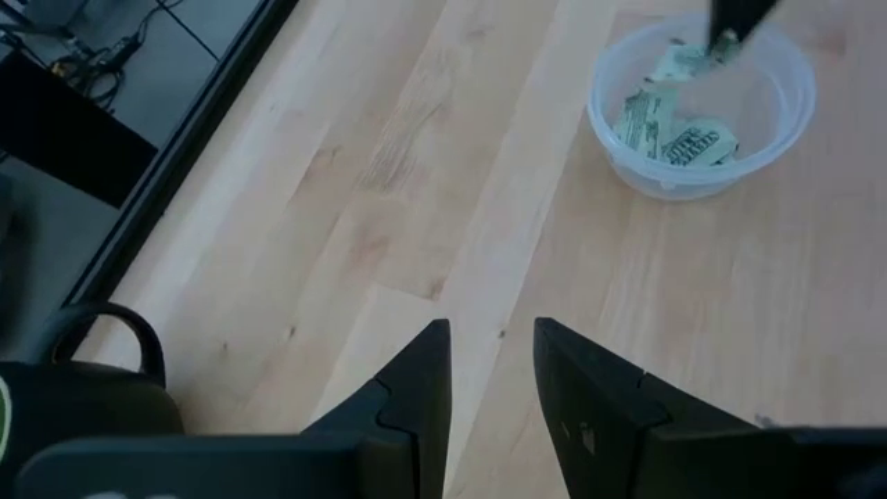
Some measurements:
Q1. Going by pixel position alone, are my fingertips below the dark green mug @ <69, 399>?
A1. no

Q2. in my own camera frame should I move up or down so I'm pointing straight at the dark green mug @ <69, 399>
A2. down

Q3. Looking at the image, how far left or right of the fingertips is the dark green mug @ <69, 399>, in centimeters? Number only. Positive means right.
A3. -19.5

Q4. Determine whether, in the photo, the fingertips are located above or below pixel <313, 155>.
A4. below

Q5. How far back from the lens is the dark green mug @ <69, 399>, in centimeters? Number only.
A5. 21.7

